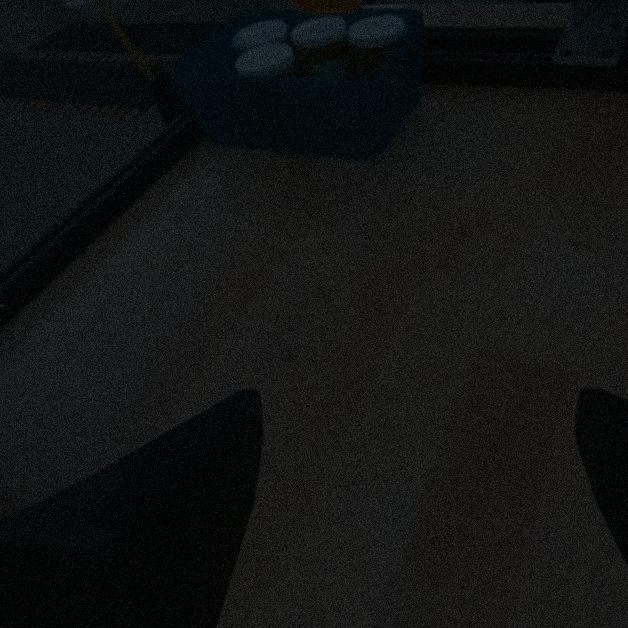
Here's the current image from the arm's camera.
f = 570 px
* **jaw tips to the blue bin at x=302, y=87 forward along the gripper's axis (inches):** 13.3
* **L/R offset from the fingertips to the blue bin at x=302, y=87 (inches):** 2.4 to the left
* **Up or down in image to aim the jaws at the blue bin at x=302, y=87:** up
